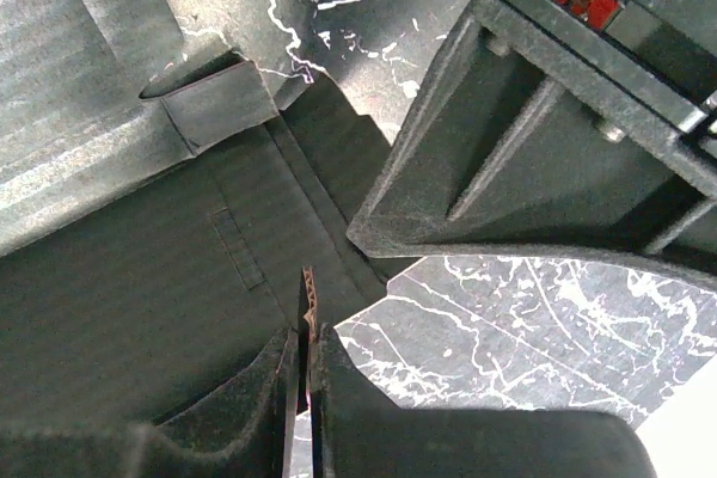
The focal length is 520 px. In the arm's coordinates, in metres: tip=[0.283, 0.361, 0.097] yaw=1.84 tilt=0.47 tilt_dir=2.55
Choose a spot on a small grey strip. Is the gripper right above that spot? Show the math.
Small grey strip: at (222, 220)
Where the gripper would land: (276, 288)
Error right in the image ~ -0.010 m
Error up in the image ~ 0.013 m
Image right, in the arm's axes = (cos(yaw), sin(yaw)) = (cos(1.84), sin(1.84)) = (-0.266, 0.964)
Image up, in the arm's axes = (-sin(yaw), cos(yaw)) = (-0.964, -0.266)
Move = error right * image right + error up * image up = -0.010 * (-0.266, 0.964) + 0.013 * (-0.964, -0.266) = (-0.010, -0.013) m
Target = tip + move = (0.283, 0.361) + (-0.010, -0.013) = (0.273, 0.348) m
Distance to move = sqrt((-0.010)**2 + (-0.013)**2) = 0.016 m
Lined up (within 0.02 m)? 0.016 < 0.02, so yes
